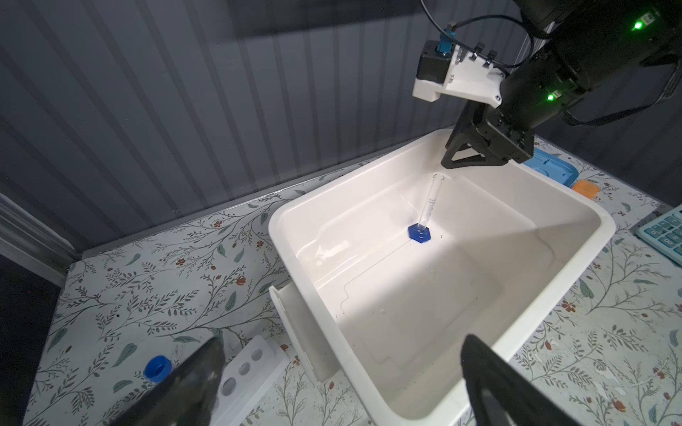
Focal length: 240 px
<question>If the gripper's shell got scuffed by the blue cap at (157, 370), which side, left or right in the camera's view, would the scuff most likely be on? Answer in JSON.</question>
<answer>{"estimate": "left"}</answer>
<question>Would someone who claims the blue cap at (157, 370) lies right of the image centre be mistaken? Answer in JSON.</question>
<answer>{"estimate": "yes"}</answer>
